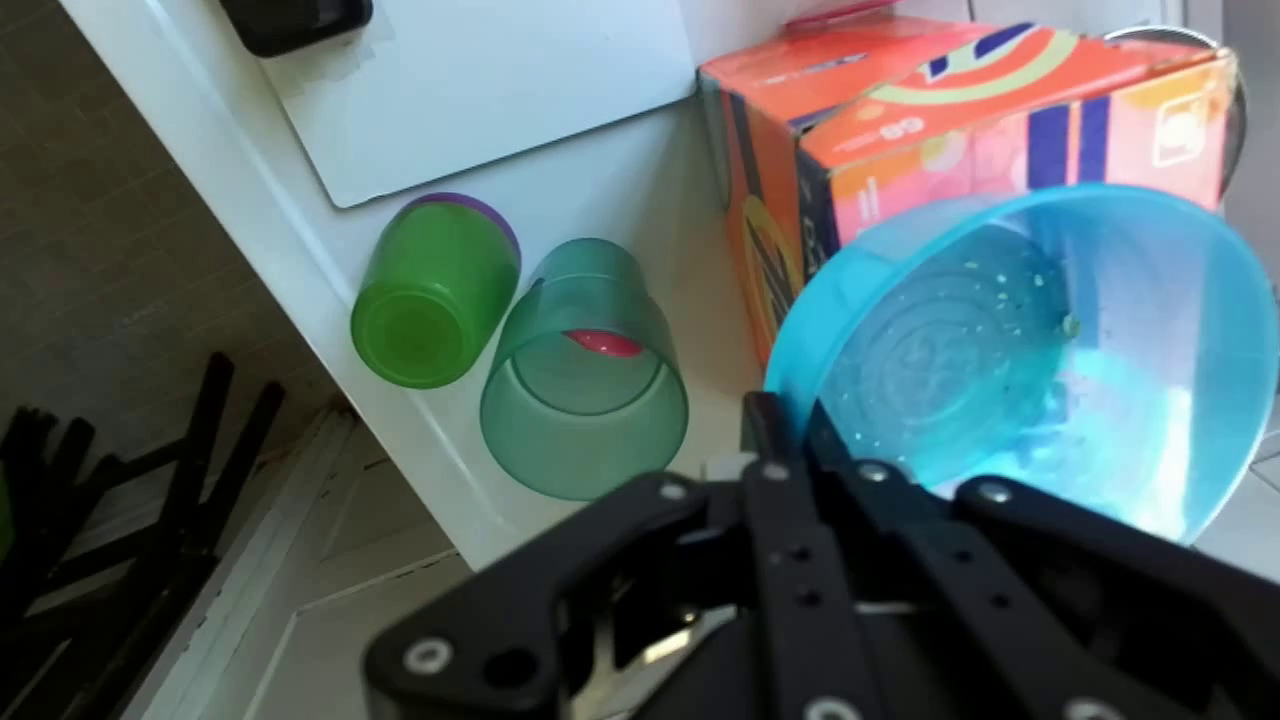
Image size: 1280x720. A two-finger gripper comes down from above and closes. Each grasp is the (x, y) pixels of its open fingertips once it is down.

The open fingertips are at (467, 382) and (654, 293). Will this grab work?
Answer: Yes

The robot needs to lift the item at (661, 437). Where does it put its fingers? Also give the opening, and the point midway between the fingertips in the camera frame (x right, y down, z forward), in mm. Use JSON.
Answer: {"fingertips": [[470, 371], [672, 313]], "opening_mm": 90, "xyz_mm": [-32, -8, 311]}

